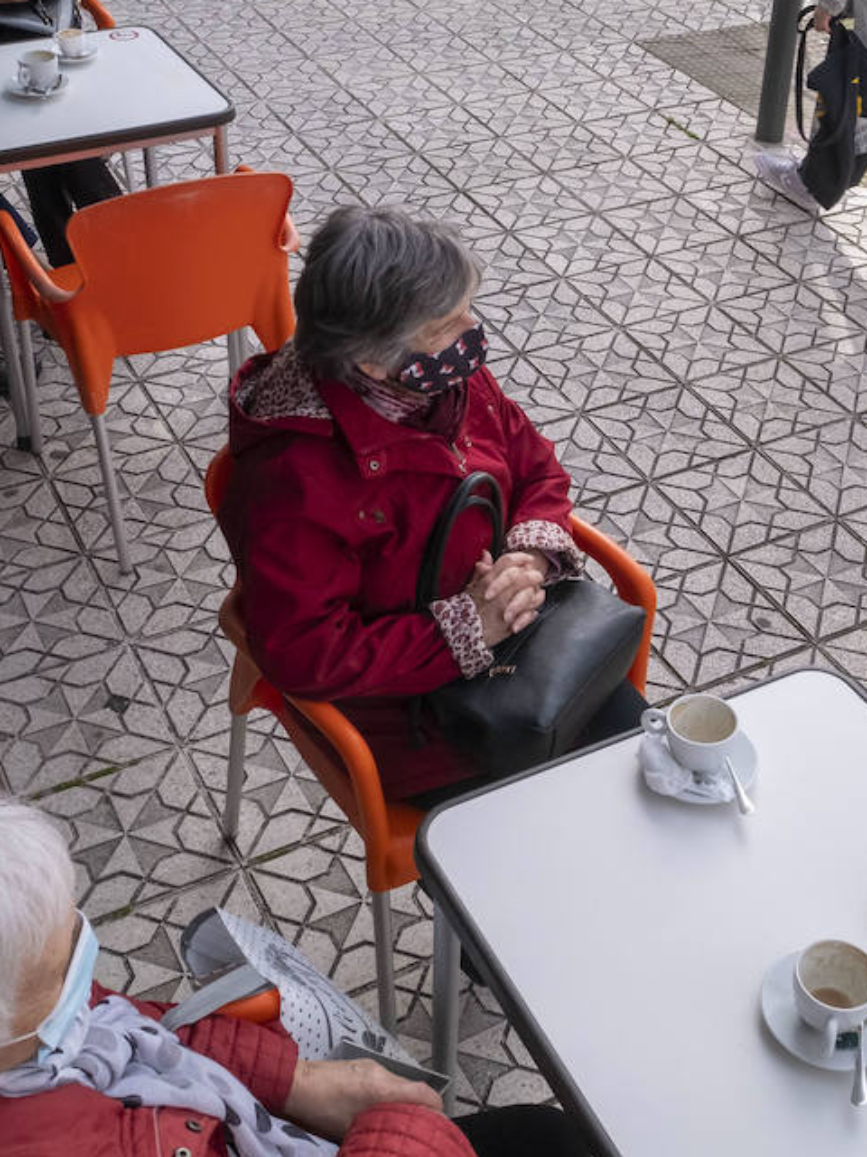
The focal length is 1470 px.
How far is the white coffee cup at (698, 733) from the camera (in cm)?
207.0
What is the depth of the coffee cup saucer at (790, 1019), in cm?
173.5
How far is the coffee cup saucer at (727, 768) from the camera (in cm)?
207.6
